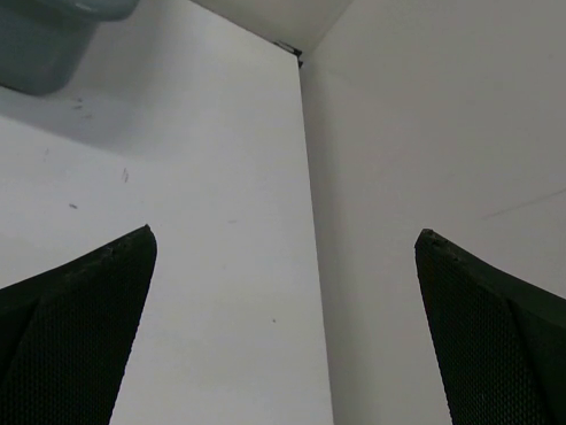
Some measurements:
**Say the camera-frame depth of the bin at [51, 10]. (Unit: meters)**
~0.342 meters.

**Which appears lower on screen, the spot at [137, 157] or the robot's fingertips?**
The robot's fingertips.

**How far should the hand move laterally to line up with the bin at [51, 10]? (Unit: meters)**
0.188 meters to the left.

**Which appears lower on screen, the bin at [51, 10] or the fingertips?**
The fingertips.

